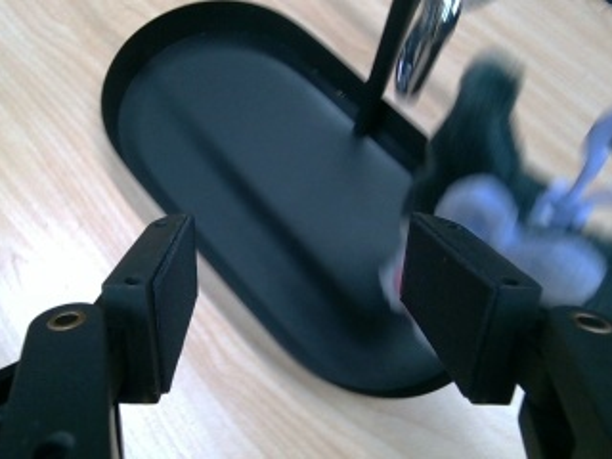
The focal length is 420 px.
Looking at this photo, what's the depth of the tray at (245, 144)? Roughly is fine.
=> approx. 29 centimetres
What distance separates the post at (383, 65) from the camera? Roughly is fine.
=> approx. 23 centimetres
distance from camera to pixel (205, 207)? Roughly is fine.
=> approx. 27 centimetres
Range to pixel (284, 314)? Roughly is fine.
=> approx. 26 centimetres
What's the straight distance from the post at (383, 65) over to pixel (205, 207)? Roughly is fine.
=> approx. 14 centimetres
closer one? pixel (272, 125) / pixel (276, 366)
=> pixel (276, 366)
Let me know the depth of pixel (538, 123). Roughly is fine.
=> approx. 31 centimetres
